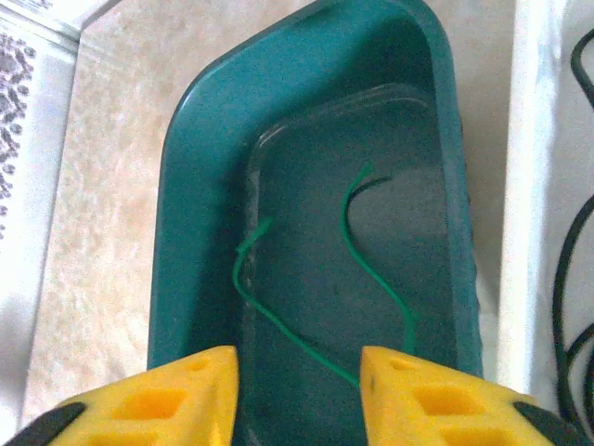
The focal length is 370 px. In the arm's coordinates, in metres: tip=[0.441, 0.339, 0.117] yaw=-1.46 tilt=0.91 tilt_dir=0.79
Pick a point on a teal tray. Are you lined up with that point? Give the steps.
Teal tray: pixel (335, 51)
Spot straight below the gripper: (431, 337)
Error right in the image ≈ -0.021 m
Error up in the image ≈ 0.135 m
Image right, in the arm's axes = (cos(yaw), sin(yaw)) = (cos(-1.46), sin(-1.46)) = (0.111, -0.994)
Image up, in the arm's axes = (-sin(yaw), cos(yaw)) = (0.994, 0.111)
Move = error right * image right + error up * image up = -0.021 * (0.111, -0.994) + 0.135 * (0.994, 0.111) = (0.132, 0.036) m
Target = tip + move = (0.441, 0.339) + (0.132, 0.036) = (0.573, 0.375) m
Length of the move = sqrt(0.132^2 + 0.036^2) = 0.137 m
Lined up (within 0.02 m)? 0.137 >= 0.02, so no
